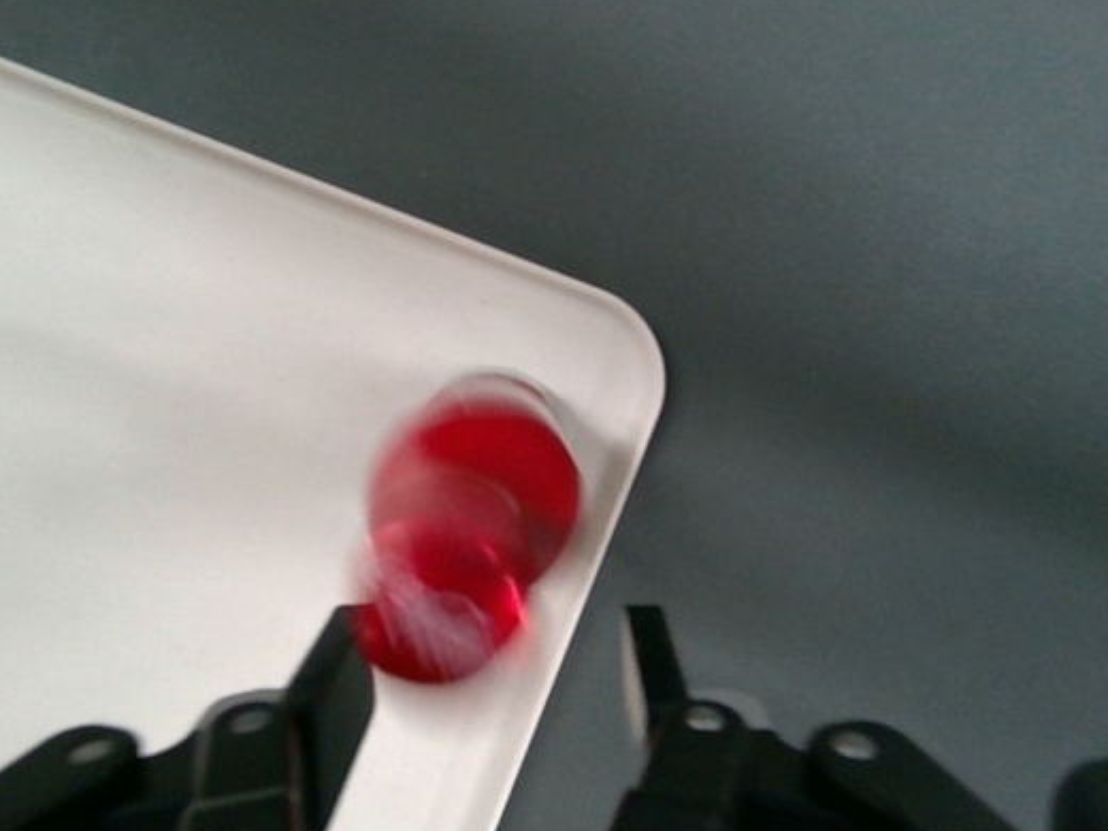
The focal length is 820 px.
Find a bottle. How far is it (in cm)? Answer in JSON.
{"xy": [474, 491], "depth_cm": 15.7}
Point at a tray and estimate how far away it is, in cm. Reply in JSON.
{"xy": [141, 348], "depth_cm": 30.2}
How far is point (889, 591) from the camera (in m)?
0.321
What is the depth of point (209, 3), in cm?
30.1
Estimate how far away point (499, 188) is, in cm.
30.9
